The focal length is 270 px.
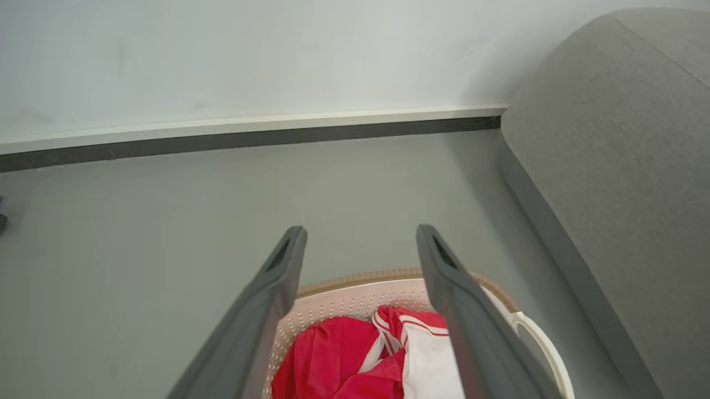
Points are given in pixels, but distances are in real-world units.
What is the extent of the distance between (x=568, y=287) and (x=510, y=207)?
0.588 feet

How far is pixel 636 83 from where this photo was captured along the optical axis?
11.93 inches

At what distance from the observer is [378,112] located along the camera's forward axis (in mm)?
566

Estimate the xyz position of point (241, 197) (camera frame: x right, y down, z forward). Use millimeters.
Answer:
(-212, -25, 505)

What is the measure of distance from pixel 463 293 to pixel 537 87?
1.612ft

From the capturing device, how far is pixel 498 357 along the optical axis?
0.189 feet

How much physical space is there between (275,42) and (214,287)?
0.392 meters

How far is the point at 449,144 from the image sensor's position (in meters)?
0.636

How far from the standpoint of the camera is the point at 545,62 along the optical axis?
41.6 centimetres

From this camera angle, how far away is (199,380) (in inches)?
2.05

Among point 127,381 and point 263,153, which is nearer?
point 127,381

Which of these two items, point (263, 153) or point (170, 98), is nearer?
point (170, 98)

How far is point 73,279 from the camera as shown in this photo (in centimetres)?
39.3

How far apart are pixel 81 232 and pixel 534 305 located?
77.5cm

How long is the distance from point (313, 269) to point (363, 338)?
0.144 meters

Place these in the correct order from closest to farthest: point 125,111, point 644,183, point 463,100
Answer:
point 644,183, point 125,111, point 463,100

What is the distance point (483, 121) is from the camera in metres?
0.655

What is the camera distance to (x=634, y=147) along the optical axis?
1.003ft

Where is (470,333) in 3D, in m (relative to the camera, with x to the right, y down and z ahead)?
(0.028, 0.030, 0.065)

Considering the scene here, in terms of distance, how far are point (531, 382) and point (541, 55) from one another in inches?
27.25

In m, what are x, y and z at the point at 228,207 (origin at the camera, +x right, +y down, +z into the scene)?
(-0.230, -0.006, 0.492)

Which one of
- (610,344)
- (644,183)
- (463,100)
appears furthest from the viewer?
(463,100)

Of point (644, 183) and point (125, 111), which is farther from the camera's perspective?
point (125, 111)
